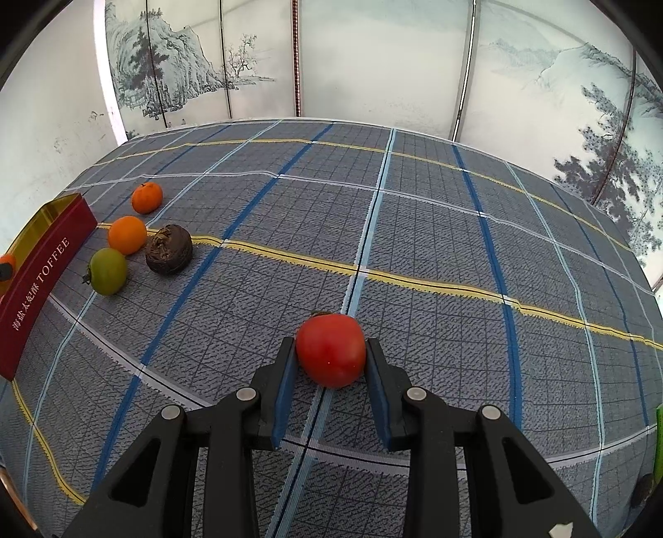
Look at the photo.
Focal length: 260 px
Prompt: From the viewpoint of someone looking back toward the camera, is the dark brown fruit located at 169,249 left of the red tomato located at 330,349?
Response: no

Prompt: The gripper is over the red tomato located at 330,349 and must go to the dark brown fruit located at 169,249. Which way across the image should it move, left or right?
Response: left

Prompt: If pixel size alone were used to judge real size, would that method underestimate or overestimate the red tomato located at 330,349 relative to the dark brown fruit located at 169,249?
Response: overestimate

